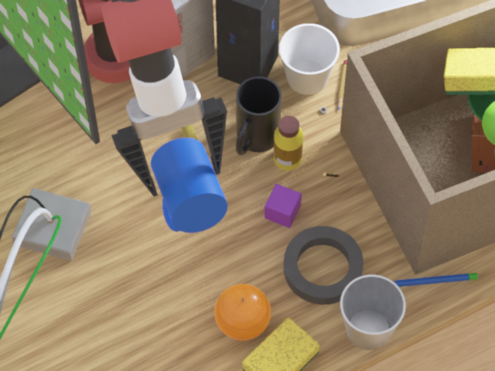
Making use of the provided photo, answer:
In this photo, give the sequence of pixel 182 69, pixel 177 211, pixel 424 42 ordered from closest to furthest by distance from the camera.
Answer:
pixel 177 211 < pixel 424 42 < pixel 182 69

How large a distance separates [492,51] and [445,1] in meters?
0.23

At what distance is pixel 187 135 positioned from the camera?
2347mm

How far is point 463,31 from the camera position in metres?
2.23

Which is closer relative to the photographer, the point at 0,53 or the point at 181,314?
the point at 181,314

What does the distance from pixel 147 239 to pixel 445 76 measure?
1.619ft

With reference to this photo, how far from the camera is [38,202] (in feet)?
7.33

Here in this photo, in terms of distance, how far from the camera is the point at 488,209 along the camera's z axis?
2162 millimetres

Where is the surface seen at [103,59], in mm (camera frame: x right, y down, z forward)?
(-220, -193, 2387)

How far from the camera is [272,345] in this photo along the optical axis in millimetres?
2175

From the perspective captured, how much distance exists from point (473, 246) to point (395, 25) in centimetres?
38.9

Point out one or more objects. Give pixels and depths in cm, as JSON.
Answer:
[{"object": "mug", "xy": [188, 186], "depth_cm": 196.6}, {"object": "sponge", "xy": [283, 350], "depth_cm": 217.2}]

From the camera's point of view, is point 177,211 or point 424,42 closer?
point 177,211

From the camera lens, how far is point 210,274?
2.26m

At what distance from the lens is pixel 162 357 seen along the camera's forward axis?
7.211 ft

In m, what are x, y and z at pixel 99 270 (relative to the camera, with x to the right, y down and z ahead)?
(-0.214, 0.123, 2.262)

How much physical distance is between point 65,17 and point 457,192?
0.56 metres

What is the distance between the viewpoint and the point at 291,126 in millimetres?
2260
